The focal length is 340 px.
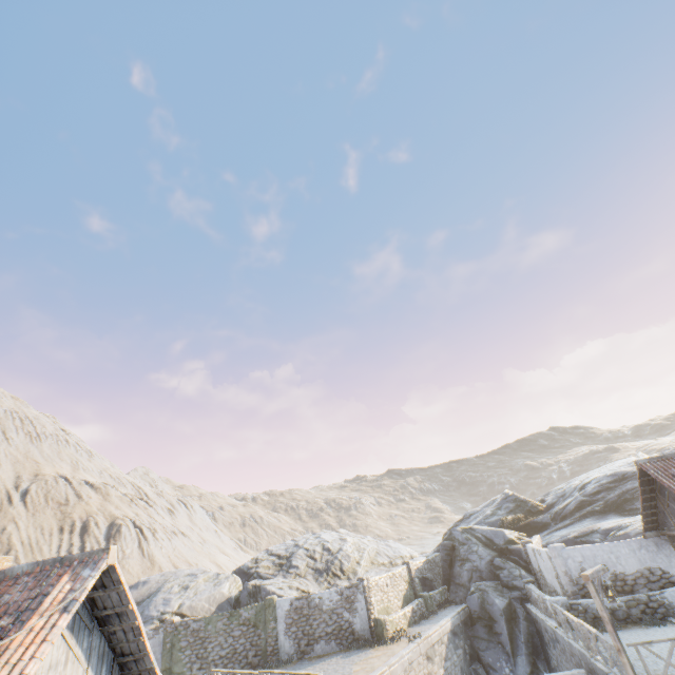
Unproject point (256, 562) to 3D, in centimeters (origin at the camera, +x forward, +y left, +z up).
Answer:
(3050, 729, -2035)

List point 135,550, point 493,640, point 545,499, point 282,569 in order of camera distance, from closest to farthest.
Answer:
point 493,640 → point 282,569 → point 545,499 → point 135,550

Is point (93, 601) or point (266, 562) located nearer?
point (93, 601)

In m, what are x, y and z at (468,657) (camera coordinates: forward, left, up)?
(20.91, -8.13, -19.83)

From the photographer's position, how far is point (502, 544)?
83.7 ft

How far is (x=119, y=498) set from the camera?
56969mm

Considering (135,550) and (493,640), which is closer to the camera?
(493,640)

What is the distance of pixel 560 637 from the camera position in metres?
15.6

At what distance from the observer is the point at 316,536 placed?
3519 centimetres

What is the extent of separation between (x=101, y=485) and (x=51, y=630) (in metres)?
68.0

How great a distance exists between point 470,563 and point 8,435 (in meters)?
79.4

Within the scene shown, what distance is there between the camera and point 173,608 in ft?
74.6

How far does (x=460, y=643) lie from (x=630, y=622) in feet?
33.1

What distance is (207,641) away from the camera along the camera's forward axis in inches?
803

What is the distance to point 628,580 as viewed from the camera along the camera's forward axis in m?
16.0

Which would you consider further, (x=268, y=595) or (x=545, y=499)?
(x=545, y=499)

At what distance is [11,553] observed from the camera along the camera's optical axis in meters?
38.4

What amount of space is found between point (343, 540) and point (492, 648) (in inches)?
609

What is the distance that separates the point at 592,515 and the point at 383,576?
59.3 ft

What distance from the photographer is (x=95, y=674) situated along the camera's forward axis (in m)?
6.82

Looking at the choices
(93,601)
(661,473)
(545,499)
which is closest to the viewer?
(93,601)

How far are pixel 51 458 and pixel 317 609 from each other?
225ft

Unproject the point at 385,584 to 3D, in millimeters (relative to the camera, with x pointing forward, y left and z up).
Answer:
(22938, -3261, -16809)
